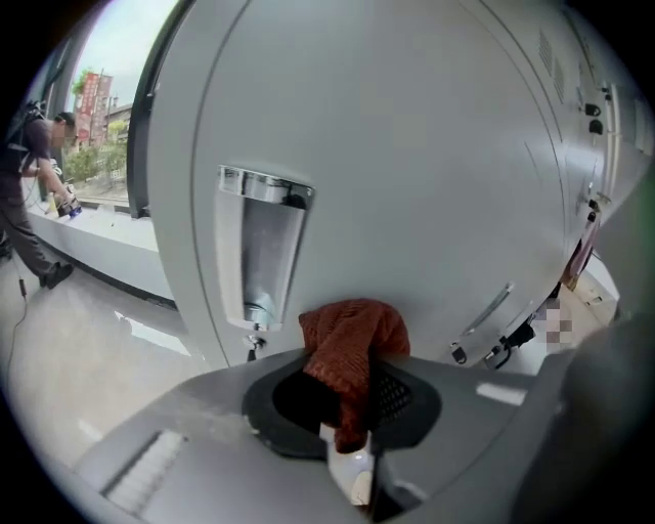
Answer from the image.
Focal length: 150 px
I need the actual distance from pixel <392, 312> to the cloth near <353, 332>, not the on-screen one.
0.036m
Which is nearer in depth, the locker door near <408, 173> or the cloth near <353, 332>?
the locker door
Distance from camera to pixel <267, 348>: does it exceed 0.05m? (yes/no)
yes
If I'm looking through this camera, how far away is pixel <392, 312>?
0.104m
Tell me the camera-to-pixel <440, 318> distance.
0.131m
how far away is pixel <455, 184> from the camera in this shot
0.061m
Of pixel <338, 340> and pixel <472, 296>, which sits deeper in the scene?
pixel <472, 296>
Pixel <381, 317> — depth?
0.100m
